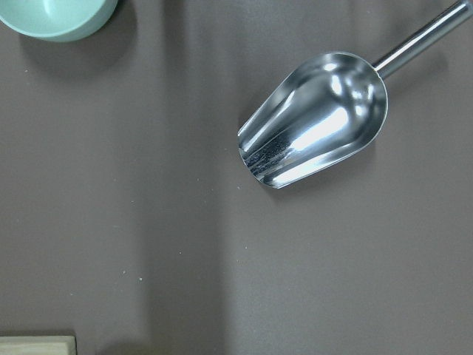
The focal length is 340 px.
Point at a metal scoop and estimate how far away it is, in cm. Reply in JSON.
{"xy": [326, 112], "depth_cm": 33.4}
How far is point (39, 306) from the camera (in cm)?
37.0
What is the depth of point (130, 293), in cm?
36.3
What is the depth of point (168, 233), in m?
0.361
